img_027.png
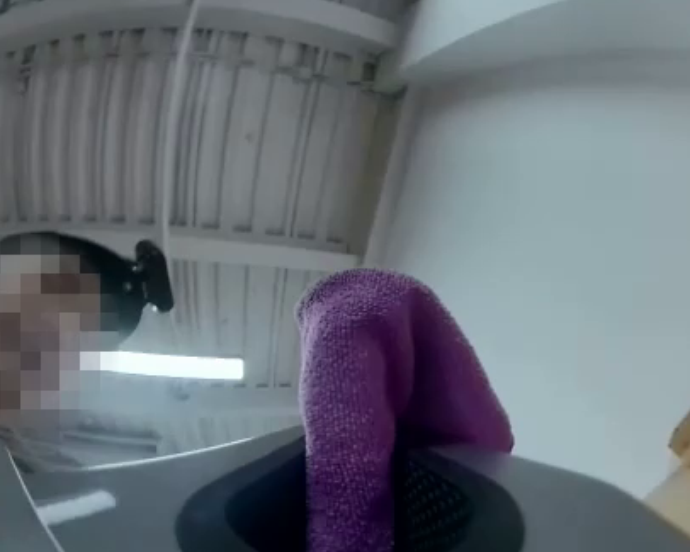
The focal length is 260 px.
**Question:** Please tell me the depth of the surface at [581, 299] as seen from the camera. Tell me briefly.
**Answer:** 57 cm.

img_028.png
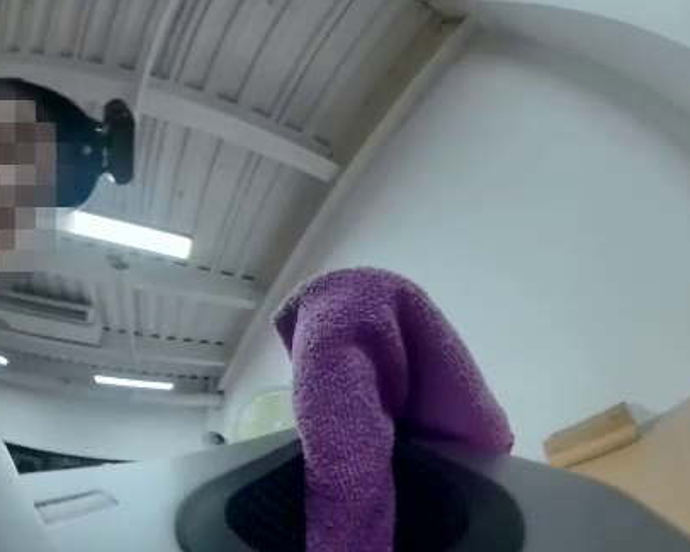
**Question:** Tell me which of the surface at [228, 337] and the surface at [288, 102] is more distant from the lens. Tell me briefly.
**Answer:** the surface at [228, 337]

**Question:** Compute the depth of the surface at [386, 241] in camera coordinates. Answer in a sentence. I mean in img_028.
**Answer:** The surface at [386, 241] sits about 130 cm away.

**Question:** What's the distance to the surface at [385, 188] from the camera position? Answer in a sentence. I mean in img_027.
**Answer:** It's roughly 153 cm from the lens.

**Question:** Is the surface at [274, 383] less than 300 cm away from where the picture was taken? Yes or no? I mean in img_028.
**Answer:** yes

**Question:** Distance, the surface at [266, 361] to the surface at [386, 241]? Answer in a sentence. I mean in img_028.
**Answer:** It comes to 175 cm.

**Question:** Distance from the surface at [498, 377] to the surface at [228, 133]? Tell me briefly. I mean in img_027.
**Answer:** Roughly 196 cm in a straight line.

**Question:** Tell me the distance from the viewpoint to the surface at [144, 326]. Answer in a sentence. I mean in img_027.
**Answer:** I'd estimate 182 cm.

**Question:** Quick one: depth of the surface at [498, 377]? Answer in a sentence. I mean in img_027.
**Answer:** It's about 80 cm away.

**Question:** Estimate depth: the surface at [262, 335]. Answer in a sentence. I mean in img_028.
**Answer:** It's 253 cm away.

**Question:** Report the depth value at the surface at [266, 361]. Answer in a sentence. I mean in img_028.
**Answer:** The surface at [266, 361] sits about 236 cm away.

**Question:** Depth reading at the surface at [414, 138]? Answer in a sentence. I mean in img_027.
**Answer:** Its depth is about 144 cm.

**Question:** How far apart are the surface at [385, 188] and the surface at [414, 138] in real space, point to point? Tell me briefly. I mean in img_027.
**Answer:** Just about 36 cm.

